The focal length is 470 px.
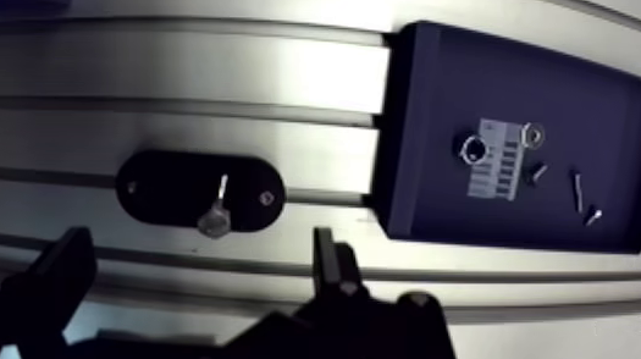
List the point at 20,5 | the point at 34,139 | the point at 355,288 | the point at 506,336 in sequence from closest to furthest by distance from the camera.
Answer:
1. the point at 355,288
2. the point at 20,5
3. the point at 34,139
4. the point at 506,336

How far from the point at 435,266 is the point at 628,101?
0.627 ft

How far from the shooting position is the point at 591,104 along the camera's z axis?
28.6 centimetres

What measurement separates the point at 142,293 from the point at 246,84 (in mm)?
155

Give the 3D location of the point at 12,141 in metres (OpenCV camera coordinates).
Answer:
(-0.204, -0.027, 0.262)

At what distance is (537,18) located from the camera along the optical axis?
0.274m

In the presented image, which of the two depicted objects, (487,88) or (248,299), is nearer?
(487,88)

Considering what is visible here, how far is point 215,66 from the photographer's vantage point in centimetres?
26.6

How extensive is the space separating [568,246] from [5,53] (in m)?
0.404

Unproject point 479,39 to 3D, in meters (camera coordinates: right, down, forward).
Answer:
(0.099, -0.086, 0.270)

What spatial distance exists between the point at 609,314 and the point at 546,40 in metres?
0.227

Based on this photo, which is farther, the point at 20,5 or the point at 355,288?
the point at 20,5

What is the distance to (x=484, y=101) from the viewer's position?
279 mm

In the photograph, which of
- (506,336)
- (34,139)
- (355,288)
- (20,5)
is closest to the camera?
(355,288)

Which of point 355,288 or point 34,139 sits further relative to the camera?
point 34,139

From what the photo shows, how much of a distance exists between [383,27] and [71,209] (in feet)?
0.756

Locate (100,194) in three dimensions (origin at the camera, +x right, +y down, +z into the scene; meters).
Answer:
(-0.140, 0.010, 0.277)

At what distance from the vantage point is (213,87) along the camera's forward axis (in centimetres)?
26.8

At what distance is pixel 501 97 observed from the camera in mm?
279

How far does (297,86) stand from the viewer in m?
0.273

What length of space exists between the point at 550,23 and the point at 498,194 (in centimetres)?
12.1

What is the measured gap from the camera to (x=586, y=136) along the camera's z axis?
29.1cm

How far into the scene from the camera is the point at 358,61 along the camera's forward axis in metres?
0.272
